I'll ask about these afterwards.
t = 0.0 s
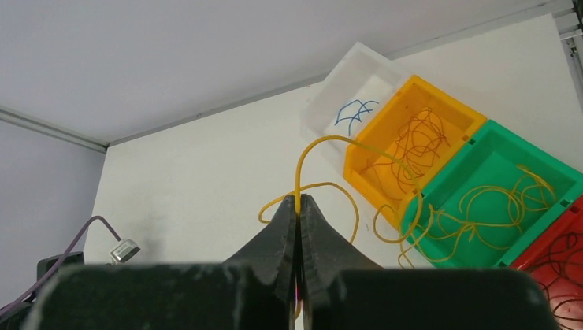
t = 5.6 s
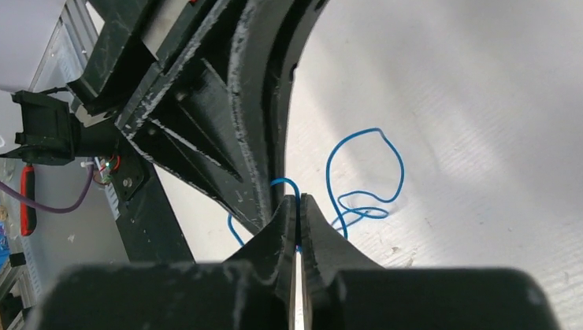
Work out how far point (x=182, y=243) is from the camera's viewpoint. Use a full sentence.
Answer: The estimated depth of point (x=182, y=243) from the camera is 17.2 inches.
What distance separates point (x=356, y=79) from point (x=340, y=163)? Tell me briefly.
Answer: The distance of point (x=356, y=79) from point (x=340, y=163) is about 3.0 inches.
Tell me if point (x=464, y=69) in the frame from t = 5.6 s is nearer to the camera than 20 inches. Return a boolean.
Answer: True
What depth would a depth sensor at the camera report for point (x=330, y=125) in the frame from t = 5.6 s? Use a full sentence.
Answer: Point (x=330, y=125) in the frame from t = 5.6 s has a depth from the camera of 12.3 inches.
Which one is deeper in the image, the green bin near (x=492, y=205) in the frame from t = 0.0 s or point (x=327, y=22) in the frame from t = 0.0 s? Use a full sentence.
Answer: Comparing the green bin near (x=492, y=205) in the frame from t = 0.0 s and point (x=327, y=22) in the frame from t = 0.0 s, the more distant object is point (x=327, y=22) in the frame from t = 0.0 s.
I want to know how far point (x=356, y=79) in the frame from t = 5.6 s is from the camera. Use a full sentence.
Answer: Along the camera's viewing axis, point (x=356, y=79) in the frame from t = 5.6 s is 11.6 inches out.
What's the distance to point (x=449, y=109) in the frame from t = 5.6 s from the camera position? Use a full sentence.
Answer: Relative to the camera, point (x=449, y=109) in the frame from t = 5.6 s sits at a depth of 10.0 inches.
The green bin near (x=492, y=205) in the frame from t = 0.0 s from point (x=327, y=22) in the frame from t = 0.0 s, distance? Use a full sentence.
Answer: In the real scene, the green bin near (x=492, y=205) in the frame from t = 0.0 s and point (x=327, y=22) in the frame from t = 0.0 s are separated by 14.5 inches, point to point.
